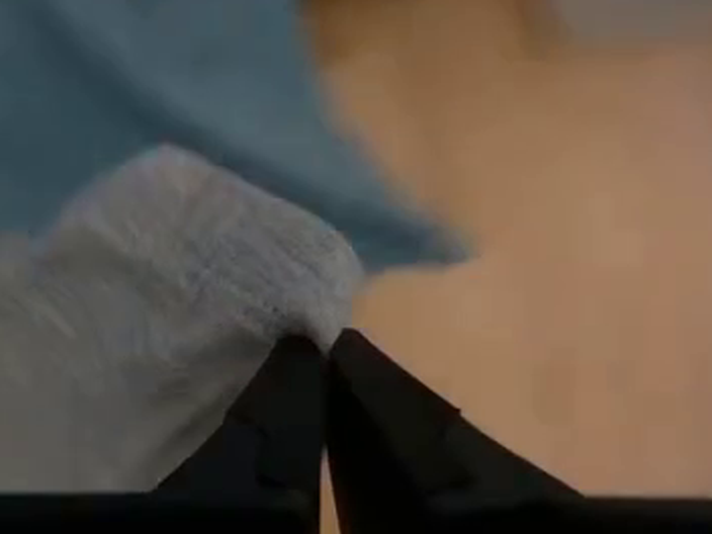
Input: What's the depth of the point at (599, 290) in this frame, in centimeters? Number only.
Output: 34.7
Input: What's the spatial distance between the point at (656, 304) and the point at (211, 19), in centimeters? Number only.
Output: 26.8
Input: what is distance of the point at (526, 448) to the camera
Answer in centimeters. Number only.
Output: 33.5
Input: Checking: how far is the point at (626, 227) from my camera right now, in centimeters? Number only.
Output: 35.1
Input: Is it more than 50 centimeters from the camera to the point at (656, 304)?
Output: No
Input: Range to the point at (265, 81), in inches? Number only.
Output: 9.7
